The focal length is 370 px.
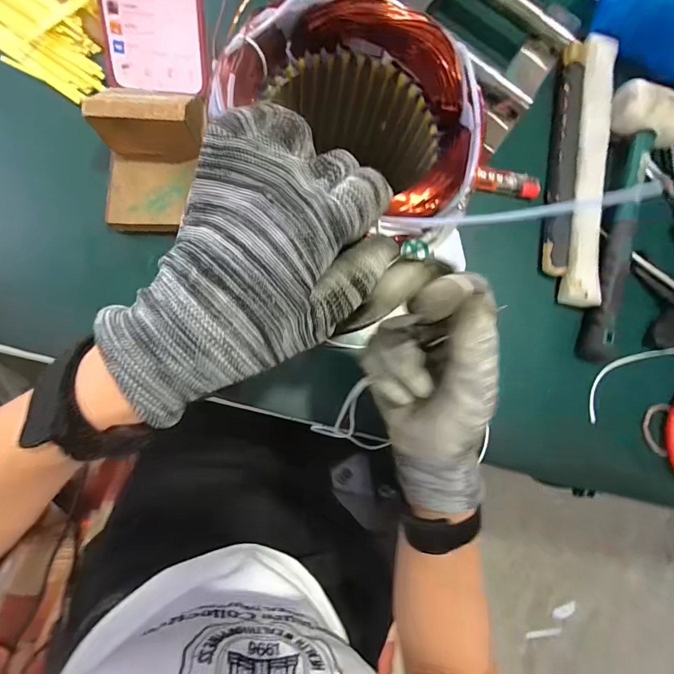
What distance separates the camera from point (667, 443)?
1.182ft

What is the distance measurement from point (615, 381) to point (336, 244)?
0.35 m

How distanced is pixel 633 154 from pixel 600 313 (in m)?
0.17

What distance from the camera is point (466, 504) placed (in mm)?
244

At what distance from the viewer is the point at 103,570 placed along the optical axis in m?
0.41

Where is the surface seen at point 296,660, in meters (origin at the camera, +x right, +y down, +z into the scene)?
(-0.024, 0.189, 0.225)

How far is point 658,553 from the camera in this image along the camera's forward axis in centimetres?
107.6

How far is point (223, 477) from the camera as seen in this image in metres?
0.44

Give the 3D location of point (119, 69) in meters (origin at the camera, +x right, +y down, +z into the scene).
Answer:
(-0.186, -0.228, 0.315)

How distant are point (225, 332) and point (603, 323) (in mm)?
361

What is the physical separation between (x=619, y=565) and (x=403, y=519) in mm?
1204

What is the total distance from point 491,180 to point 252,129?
0.29m

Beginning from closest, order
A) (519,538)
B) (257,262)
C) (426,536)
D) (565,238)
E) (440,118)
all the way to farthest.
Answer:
(257,262) → (440,118) → (426,536) → (565,238) → (519,538)

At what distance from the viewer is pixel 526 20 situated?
371mm

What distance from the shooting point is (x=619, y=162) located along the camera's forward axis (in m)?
0.40

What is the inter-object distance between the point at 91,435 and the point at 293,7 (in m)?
0.22

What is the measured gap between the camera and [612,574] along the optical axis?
42.07 inches

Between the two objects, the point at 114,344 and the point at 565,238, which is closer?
the point at 114,344

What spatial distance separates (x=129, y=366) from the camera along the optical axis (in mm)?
145

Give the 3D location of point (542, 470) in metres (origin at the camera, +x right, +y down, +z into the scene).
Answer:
(0.199, 0.129, 0.366)

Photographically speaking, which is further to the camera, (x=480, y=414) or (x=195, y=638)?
(x=195, y=638)

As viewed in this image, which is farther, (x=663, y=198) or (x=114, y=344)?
(x=663, y=198)

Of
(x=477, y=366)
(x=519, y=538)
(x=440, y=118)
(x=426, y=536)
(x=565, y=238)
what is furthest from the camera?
(x=519, y=538)
